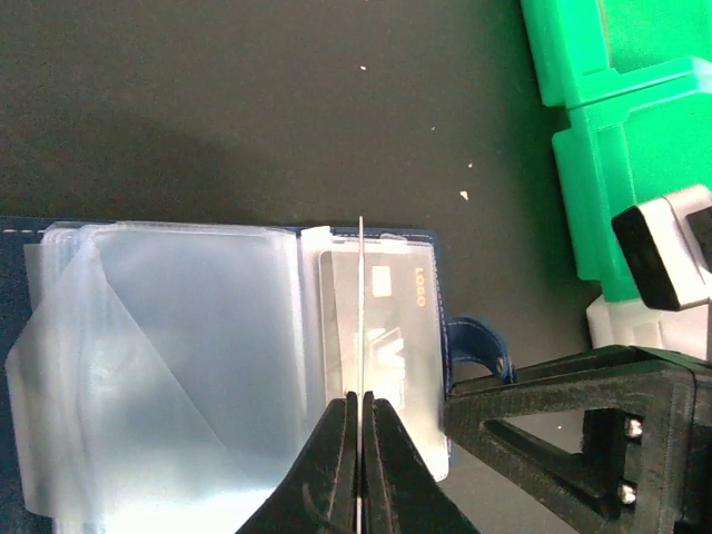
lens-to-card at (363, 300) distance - 6.1 in.
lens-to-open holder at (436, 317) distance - 7.0 in.
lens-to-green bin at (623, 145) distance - 10.0 in.
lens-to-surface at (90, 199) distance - 4.3 in.
